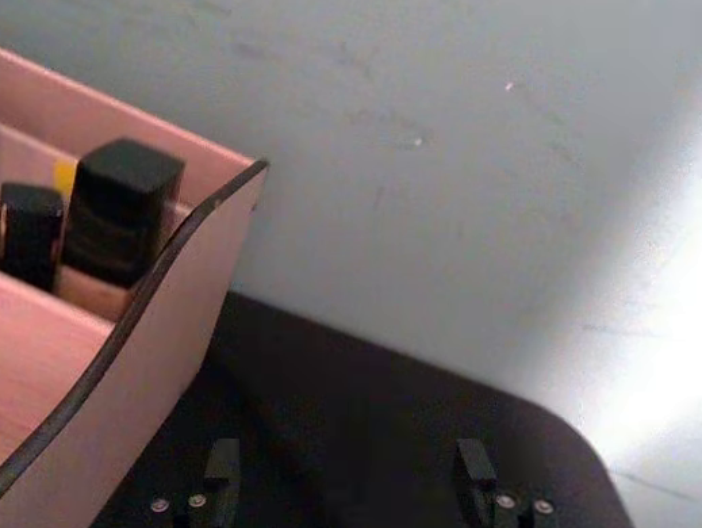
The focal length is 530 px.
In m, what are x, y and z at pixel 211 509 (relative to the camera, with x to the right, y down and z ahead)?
(-0.035, 0.062, 0.129)

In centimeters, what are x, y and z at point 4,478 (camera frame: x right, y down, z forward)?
(-8.5, 5.3, 12.3)

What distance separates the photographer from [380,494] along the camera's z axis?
0.292 meters

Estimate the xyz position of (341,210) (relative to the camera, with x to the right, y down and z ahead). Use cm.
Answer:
(-0.7, -3.7, 37.6)

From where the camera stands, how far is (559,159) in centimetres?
35.3

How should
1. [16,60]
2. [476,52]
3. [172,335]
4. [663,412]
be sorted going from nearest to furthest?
[172,335] < [16,60] < [476,52] < [663,412]

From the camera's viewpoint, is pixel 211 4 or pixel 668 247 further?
pixel 668 247

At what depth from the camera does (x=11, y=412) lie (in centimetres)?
18.8

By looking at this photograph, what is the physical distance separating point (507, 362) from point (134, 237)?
32.8cm

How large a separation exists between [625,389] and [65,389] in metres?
0.414

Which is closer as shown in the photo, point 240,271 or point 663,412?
point 240,271

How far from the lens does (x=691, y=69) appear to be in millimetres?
327

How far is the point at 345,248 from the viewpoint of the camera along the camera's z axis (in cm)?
38.9

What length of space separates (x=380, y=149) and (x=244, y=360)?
6.45 inches

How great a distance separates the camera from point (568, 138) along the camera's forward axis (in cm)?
34.7

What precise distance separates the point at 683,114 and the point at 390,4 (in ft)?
0.627

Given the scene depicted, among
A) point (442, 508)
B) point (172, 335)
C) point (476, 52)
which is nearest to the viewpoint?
point (172, 335)

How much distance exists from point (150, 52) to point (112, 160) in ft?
0.624

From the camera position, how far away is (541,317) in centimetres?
40.7

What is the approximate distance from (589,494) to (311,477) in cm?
20.3

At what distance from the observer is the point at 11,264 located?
184 mm

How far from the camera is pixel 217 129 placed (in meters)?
0.353

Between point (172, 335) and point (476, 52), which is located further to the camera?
point (476, 52)
